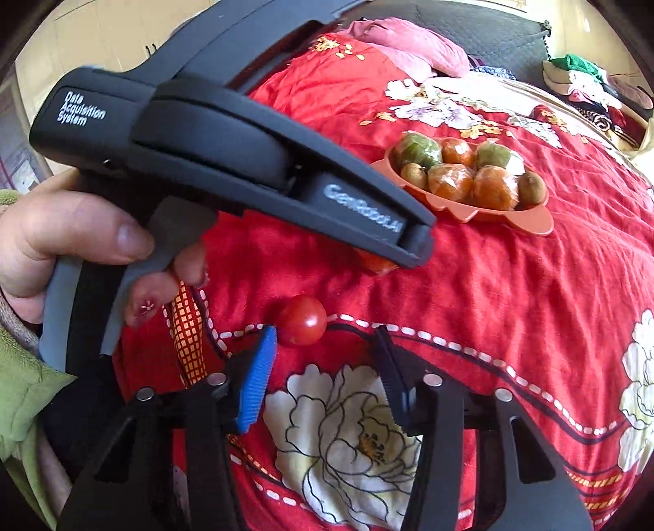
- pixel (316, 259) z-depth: 6.5 in
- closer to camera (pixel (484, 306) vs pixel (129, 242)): Pixel (129, 242)
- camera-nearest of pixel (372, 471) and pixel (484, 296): Pixel (372, 471)
